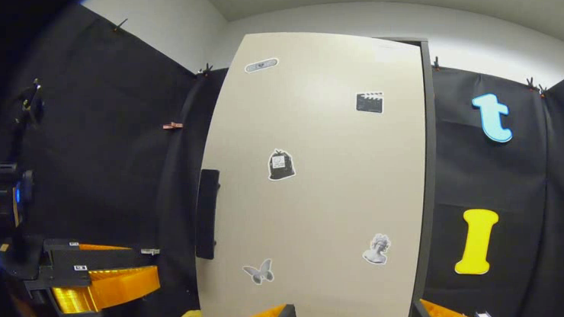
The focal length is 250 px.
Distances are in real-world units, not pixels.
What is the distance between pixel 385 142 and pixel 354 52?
0.711 feet

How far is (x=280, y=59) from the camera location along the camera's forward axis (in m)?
0.446

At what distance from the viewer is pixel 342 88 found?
398 mm

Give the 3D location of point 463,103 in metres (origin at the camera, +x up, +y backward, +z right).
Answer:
(0.314, -0.826, 0.750)

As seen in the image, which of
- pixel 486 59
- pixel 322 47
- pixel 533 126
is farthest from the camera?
pixel 486 59

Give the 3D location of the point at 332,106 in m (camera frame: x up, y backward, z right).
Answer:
(0.100, -0.393, 0.080)

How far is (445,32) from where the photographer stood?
1.083 meters

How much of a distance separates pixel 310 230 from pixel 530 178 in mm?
991

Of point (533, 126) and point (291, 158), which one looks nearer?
point (291, 158)

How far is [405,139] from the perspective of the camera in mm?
346

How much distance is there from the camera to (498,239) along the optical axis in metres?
0.607

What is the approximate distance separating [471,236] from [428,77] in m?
0.737

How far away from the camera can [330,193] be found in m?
0.355

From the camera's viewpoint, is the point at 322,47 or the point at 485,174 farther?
the point at 485,174

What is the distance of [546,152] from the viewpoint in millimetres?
589

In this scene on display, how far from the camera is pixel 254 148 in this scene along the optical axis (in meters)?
0.406

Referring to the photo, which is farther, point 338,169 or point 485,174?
point 485,174

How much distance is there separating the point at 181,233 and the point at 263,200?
0.833m

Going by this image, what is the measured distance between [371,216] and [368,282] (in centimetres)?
11.6

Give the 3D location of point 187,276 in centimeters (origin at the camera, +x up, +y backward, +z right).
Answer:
(-57.2, -95.5, -47.5)

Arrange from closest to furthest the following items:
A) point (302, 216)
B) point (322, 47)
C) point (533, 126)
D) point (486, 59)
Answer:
point (302, 216)
point (322, 47)
point (533, 126)
point (486, 59)

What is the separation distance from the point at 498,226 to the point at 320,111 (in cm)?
86.7

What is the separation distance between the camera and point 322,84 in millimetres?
409
